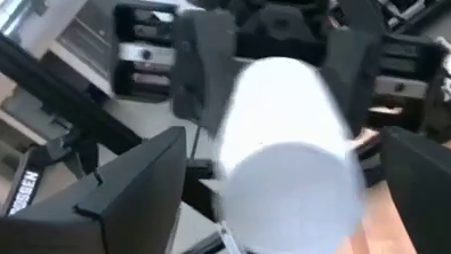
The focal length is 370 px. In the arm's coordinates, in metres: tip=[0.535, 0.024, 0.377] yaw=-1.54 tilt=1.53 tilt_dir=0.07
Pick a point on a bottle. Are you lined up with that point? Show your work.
Bottle: pixel (284, 157)
Spot straight below the gripper: (281, 140)
Error right in the picture ≈ 0.006 m
Error up in the picture ≈ -0.024 m
Picture right, in the arm's axes = (cos(yaw), sin(yaw)) = (cos(-1.54), sin(-1.54)) = (0.031, -1.000)
Picture up, in the arm's axes = (-sin(yaw), cos(yaw)) = (1.000, 0.031)
Move = error right × picture right + error up × picture up = 0.006 × (0.031, -1.000) + (-0.024) × (1.000, 0.031) = (-0.024, -0.007) m
New position = tip + move = (0.535, 0.024) + (-0.024, -0.007) = (0.511, 0.017) m
Distance to move = √((-0.024)² + (-0.007)²) = 0.025 m
Lined up (within 0.02 m)? 0.025 ≥ 0.02, so no
